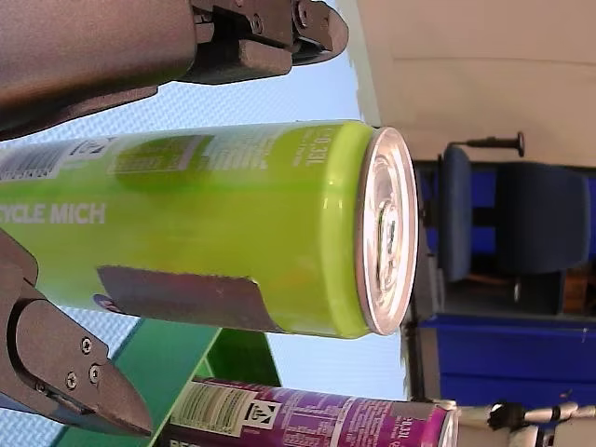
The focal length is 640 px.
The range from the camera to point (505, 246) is 2.28 meters.
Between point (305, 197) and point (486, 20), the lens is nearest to point (305, 197).
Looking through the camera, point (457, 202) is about 2.02 meters away.
